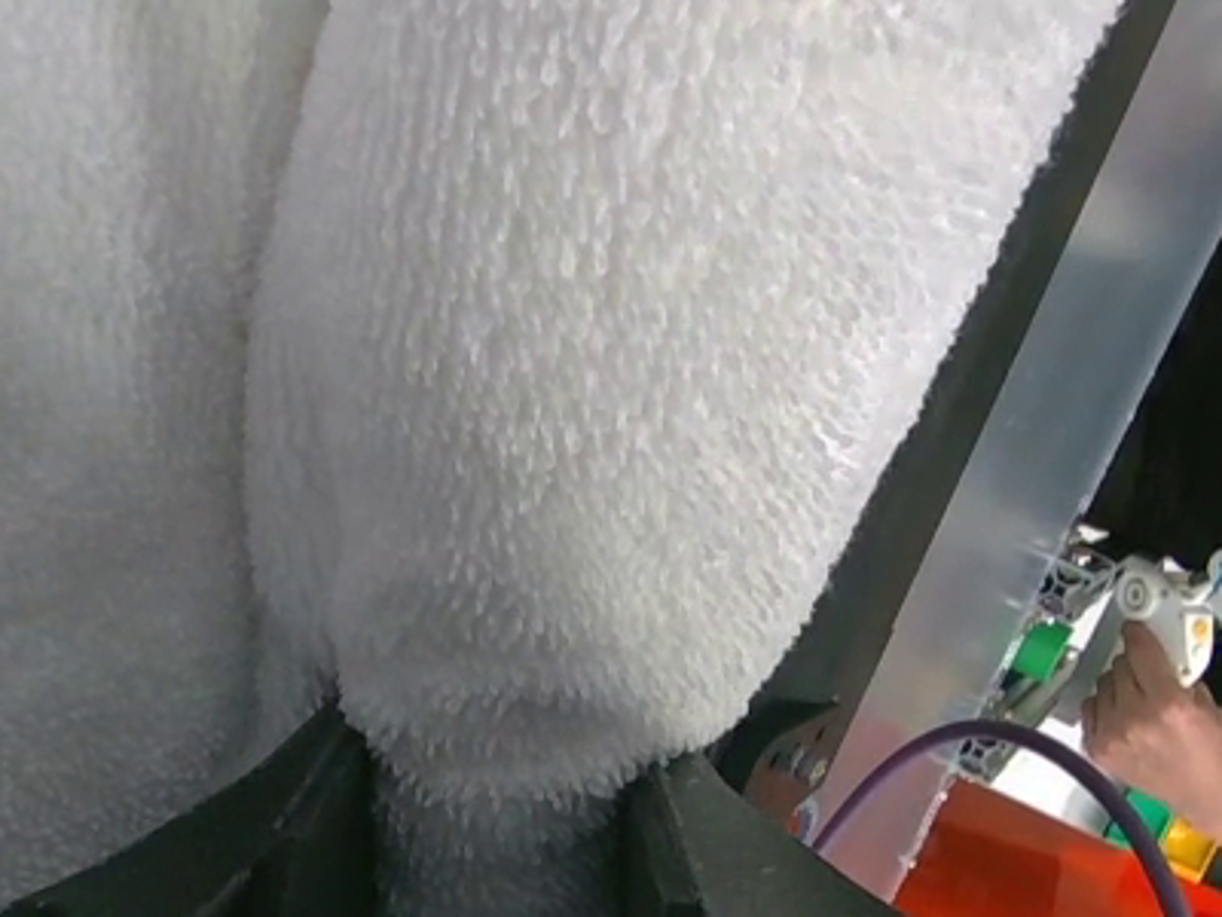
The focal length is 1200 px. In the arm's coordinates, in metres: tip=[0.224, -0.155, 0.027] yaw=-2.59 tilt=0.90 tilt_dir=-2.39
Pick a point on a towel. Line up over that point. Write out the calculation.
Towel: pixel (688, 105)
Spot straight below the gripper: (362, 615)
Gap right in the picture ≈ 0.003 m
Gap up in the picture ≈ 0.078 m
Picture right, in the arm's axes = (cos(yaw), sin(yaw)) = (cos(-2.59), sin(-2.59)) = (-0.852, -0.524)
Picture up, in the arm's axes = (-sin(yaw), cos(yaw)) = (0.524, -0.852)
Move = gap right * picture right + gap up * picture up = 0.003 * (-0.852, -0.524) + 0.078 * (0.524, -0.852) = (0.038, -0.068) m
Goal = tip + move = (0.224, -0.155) + (0.038, -0.068) = (0.262, -0.223) m
Distance to move = sqrt(0.038^2 + (-0.068)^2) = 0.078 m
Lined up already (within 0.02 m)? 0.078 >= 0.02, so no
